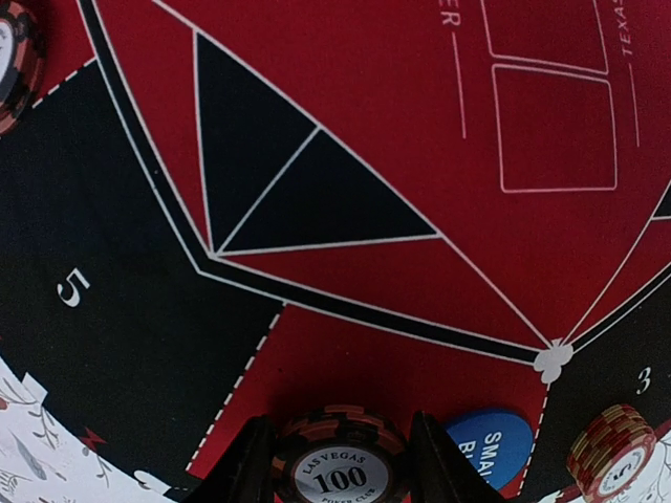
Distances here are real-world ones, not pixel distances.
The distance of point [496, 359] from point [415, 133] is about 71 mm.
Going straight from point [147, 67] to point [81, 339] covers 84 mm.
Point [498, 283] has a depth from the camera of 93 mm.
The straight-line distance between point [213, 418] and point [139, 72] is 103 mm.
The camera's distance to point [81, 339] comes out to 91 mm.
